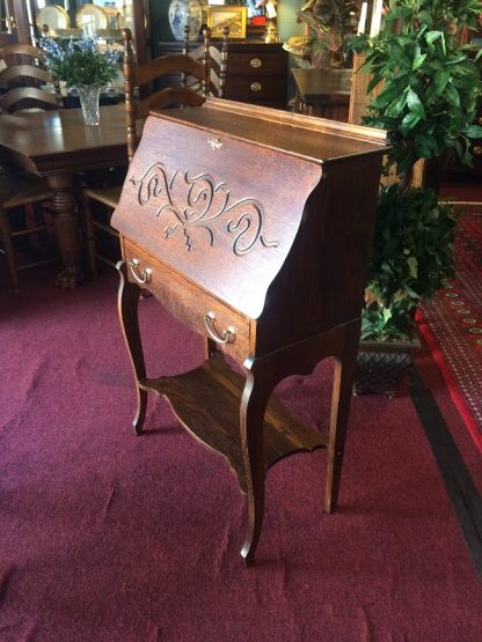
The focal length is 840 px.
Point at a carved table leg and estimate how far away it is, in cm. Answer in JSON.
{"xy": [254, 457], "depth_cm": 212.2}
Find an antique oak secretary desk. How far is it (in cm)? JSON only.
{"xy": [252, 272], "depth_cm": 193.4}
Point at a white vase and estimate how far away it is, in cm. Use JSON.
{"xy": [89, 102], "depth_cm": 366.3}
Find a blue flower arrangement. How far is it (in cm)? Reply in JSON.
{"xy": [81, 60], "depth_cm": 344.4}
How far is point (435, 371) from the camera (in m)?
3.045
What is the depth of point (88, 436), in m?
2.714
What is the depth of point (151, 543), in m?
2.360
